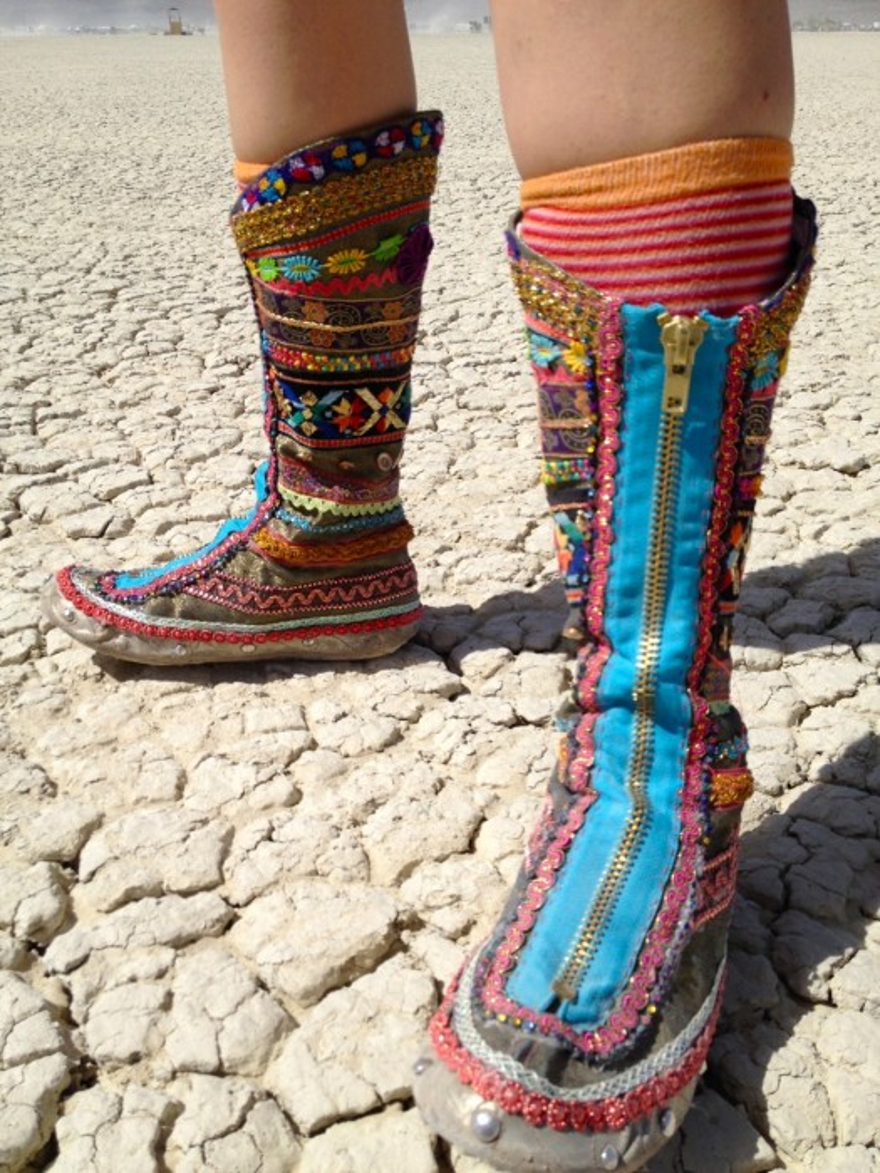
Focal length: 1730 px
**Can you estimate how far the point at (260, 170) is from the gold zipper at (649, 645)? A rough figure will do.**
Roughly 32 centimetres.

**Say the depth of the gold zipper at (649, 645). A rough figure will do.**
Roughly 68 centimetres from the viewpoint.

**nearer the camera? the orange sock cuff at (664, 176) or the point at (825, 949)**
The orange sock cuff at (664, 176), by the look of it.

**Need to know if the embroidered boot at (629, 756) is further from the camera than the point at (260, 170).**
no

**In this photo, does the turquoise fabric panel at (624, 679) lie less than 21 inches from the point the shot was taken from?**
no

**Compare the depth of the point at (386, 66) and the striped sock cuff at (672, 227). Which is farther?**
My answer is the point at (386, 66).

